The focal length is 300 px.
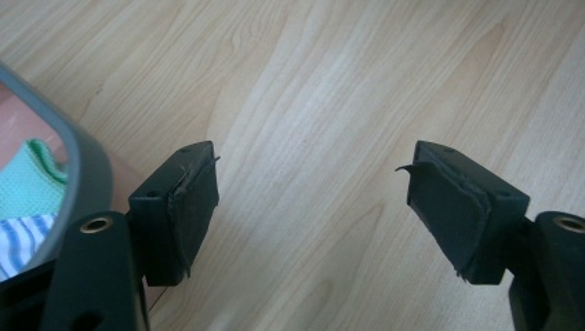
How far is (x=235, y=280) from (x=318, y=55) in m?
0.15

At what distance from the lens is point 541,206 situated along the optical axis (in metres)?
0.14

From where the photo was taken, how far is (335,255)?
15.5 cm

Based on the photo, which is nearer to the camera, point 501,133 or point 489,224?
point 489,224

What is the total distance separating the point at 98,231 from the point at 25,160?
0.544 ft

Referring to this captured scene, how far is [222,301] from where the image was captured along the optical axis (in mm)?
158

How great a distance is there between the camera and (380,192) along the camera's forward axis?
163 millimetres

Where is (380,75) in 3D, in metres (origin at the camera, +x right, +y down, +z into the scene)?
(0.056, -0.058, 0.192)

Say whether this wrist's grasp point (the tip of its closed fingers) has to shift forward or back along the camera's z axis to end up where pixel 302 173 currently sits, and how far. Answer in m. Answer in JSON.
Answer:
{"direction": "forward", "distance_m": 0.065}

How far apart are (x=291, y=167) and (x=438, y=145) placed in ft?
0.32

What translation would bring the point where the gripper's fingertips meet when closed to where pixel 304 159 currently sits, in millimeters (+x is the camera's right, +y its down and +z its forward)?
(-3, -6, 68)

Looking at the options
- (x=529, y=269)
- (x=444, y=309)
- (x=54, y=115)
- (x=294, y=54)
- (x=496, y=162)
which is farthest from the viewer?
(x=294, y=54)

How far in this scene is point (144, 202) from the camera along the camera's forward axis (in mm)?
69

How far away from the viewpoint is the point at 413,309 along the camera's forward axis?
0.14 m

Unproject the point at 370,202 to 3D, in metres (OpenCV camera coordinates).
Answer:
(0.042, 0.020, 0.162)

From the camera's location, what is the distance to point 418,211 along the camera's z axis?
0.326 ft

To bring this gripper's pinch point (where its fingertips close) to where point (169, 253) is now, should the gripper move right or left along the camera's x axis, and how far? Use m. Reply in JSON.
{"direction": "left", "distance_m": 0.040}

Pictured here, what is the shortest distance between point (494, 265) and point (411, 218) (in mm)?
84

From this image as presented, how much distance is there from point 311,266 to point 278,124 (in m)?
0.09

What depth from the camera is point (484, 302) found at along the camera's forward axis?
13.5 centimetres

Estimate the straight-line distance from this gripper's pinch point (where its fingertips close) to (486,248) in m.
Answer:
0.06

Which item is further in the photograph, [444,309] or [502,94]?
[502,94]

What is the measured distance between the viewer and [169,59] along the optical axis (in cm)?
23.8

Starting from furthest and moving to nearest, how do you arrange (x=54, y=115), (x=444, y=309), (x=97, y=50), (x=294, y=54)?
(x=97, y=50) > (x=294, y=54) > (x=444, y=309) > (x=54, y=115)

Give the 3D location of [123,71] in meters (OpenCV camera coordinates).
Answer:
(-0.139, -0.078, 0.244)

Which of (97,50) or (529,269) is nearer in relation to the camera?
(529,269)

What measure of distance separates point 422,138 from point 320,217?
0.07m
